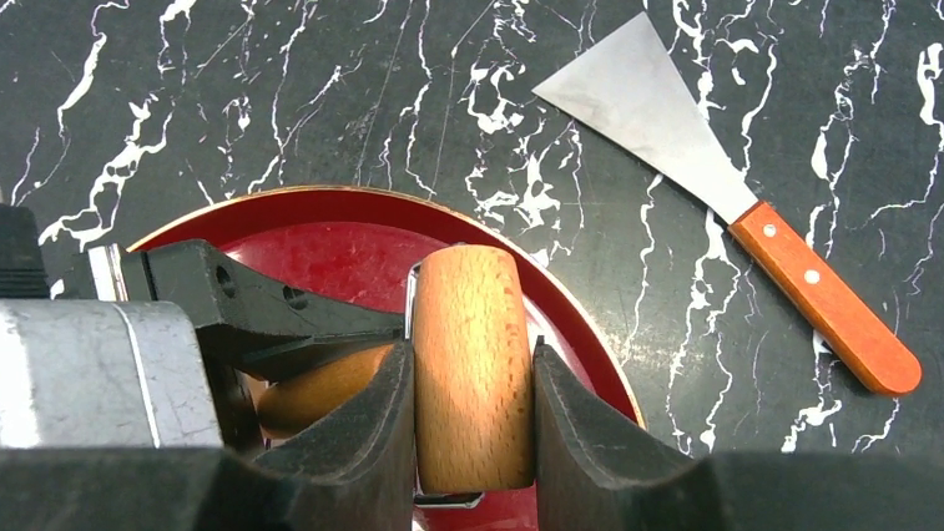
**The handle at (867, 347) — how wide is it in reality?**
0.025 meters

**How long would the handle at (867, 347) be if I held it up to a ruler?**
0.115 meters

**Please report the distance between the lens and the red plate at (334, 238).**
0.276 meters

